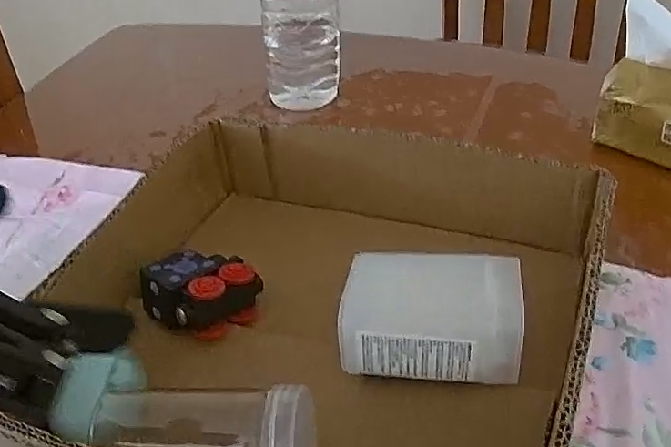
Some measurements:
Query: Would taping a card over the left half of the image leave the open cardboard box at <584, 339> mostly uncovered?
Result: yes
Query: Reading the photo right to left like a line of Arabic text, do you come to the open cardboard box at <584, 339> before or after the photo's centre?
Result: before
